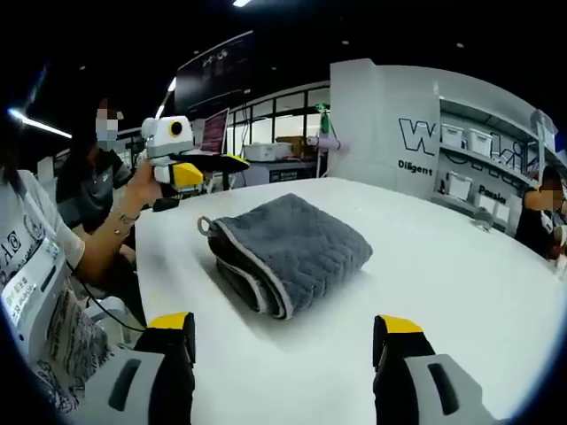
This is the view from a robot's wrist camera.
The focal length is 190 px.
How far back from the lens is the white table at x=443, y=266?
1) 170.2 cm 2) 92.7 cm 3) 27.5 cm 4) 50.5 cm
3
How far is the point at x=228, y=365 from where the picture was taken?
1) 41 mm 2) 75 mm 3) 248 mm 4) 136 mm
4
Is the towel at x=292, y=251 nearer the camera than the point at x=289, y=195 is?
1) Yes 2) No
1
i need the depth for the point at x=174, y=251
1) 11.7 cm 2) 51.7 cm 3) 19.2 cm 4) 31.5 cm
4
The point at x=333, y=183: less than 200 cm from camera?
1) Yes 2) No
1
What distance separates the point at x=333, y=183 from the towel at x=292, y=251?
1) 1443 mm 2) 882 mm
2
